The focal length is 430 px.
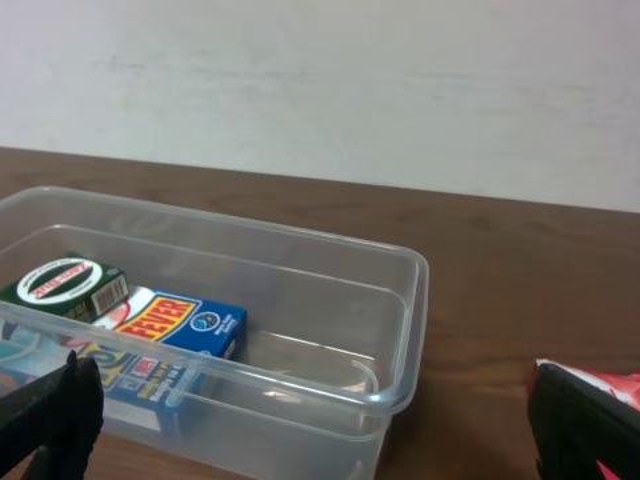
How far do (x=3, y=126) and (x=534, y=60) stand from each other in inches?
30.46

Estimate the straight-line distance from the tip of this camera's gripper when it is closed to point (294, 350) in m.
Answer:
0.250

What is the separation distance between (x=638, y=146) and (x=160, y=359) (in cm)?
59.1

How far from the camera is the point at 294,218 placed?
1.715ft

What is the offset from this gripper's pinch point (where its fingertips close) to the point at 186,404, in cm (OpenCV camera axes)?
(-6.8, 5.1, 12.7)

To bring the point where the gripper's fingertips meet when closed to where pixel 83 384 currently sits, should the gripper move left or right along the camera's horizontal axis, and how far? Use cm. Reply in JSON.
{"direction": "left", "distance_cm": 4.7}

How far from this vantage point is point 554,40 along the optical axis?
1.598ft

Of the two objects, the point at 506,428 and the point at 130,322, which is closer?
the point at 506,428

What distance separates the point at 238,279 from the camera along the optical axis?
331 millimetres

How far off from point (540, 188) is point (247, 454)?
1.668ft

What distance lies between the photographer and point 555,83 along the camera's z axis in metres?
0.508

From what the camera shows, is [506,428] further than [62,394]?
Yes

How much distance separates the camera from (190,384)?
0.677 ft

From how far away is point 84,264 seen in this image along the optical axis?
1.082 ft

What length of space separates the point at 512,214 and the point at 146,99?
0.526 m

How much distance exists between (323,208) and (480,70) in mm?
250

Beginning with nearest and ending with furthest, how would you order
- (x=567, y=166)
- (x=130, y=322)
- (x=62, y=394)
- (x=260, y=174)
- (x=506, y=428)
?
(x=62, y=394)
(x=506, y=428)
(x=130, y=322)
(x=567, y=166)
(x=260, y=174)

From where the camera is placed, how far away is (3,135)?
68.5 cm

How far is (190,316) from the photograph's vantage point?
316mm

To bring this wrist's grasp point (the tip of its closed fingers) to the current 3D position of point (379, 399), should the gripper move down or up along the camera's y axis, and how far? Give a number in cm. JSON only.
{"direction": "down", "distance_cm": 3.3}

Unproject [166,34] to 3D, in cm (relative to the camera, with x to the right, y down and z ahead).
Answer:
(-20.2, -27.0, 55.9)

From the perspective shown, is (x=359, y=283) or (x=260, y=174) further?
(x=260, y=174)

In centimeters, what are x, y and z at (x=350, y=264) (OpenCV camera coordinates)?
(2.1, 1.7, 29.9)

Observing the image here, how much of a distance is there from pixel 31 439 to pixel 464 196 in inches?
23.17

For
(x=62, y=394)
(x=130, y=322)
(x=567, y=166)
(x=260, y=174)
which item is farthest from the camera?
(x=260, y=174)

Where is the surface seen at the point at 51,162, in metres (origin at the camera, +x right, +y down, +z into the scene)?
(-0.408, -0.119, 0.647)

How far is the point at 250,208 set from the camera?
0.539 metres
